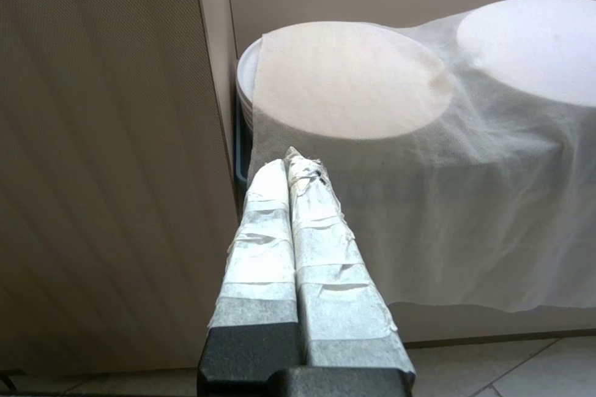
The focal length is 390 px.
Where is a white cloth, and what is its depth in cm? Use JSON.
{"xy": [473, 213], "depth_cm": 41.7}
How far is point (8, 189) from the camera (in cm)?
35.9
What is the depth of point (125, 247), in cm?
42.4
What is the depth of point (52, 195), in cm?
36.5
